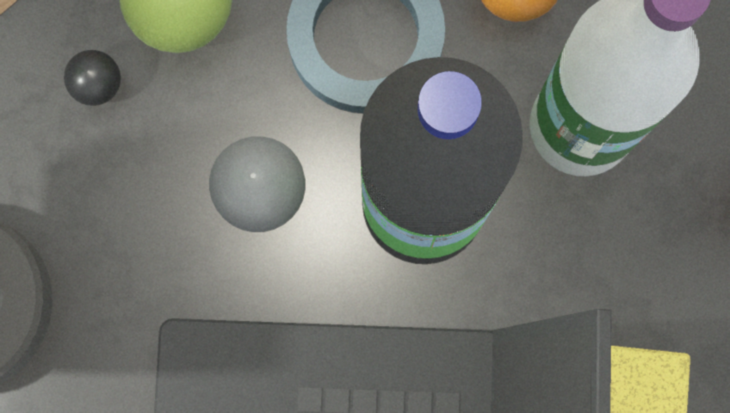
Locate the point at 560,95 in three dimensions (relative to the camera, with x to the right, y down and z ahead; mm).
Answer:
(121, -68, 801)

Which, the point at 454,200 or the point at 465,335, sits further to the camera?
the point at 465,335

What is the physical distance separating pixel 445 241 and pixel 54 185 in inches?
12.01

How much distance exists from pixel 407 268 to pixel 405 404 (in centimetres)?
9.7

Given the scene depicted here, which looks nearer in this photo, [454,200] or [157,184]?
[454,200]

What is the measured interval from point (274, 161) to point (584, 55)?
0.235m

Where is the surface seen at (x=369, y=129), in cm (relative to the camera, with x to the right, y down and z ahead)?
(0.3, -4.1, 69.2)

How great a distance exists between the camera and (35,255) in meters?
0.904

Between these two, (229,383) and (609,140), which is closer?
(609,140)

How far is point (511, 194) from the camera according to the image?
3.056ft

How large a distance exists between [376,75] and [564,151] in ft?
0.506

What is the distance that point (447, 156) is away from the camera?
0.653 meters

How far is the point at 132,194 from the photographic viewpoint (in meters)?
0.932

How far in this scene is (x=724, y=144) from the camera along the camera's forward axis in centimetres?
93.7

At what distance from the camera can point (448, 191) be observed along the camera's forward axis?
0.677 meters

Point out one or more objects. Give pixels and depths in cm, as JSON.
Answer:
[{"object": "ball", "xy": [92, 77], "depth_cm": 90.6}]

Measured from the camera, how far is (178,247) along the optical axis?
0.926m

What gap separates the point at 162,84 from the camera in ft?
3.100
